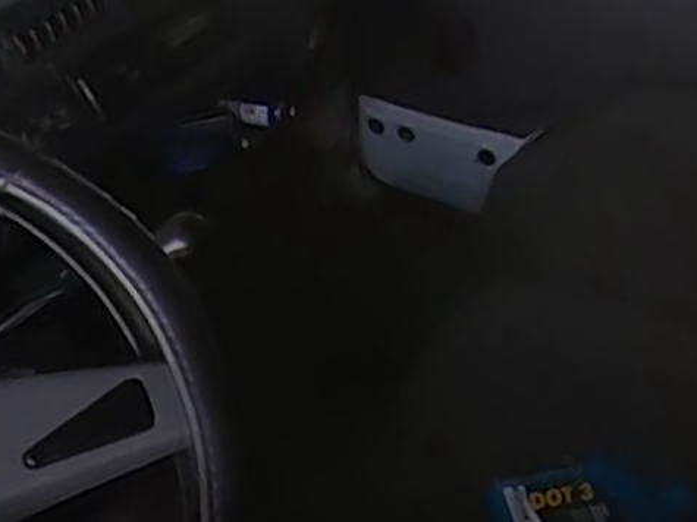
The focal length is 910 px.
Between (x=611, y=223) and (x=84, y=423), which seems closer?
(x=84, y=423)

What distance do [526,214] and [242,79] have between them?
521mm

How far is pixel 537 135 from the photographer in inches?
56.98

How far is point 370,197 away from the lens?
1.66 meters

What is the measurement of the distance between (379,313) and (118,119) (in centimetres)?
57.8

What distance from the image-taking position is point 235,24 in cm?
114.1

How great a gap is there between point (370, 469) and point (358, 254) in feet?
1.02

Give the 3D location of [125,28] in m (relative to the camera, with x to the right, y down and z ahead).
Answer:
(-0.193, -0.201, 0.794)

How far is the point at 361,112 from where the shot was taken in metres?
1.65

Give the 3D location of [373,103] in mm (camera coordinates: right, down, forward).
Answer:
(45, -284, 1637)

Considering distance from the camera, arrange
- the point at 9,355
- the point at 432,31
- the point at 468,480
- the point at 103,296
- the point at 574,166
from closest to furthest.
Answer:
1. the point at 103,296
2. the point at 9,355
3. the point at 468,480
4. the point at 574,166
5. the point at 432,31

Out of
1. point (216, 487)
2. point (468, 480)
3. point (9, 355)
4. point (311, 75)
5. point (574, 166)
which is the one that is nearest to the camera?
point (216, 487)

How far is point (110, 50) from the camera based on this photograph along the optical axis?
0.79 m

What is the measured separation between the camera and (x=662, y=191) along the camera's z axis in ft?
4.08

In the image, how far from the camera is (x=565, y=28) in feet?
4.50

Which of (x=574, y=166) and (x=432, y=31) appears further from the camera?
(x=432, y=31)

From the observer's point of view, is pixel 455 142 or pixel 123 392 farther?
pixel 455 142

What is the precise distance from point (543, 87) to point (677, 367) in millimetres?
619

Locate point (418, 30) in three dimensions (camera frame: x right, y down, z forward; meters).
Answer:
(0.120, -0.394, 1.547)

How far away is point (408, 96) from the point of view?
1.60 meters

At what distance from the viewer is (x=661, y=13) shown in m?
1.22

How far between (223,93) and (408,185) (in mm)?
525

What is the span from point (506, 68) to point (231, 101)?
1.682 ft
